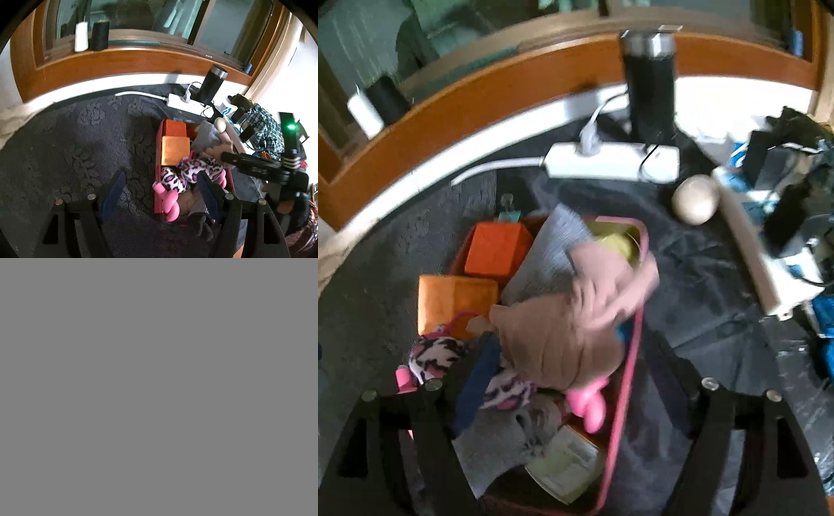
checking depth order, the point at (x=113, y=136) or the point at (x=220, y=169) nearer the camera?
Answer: The point at (x=220, y=169)
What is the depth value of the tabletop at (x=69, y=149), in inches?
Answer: Roughly 9.7 inches
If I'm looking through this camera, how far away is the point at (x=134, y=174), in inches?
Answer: Roughly 10.2 inches
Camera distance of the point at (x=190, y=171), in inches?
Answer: Roughly 7.1 inches
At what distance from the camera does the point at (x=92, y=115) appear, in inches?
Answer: Roughly 12.7 inches
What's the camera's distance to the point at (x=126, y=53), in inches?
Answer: Roughly 13.2 inches
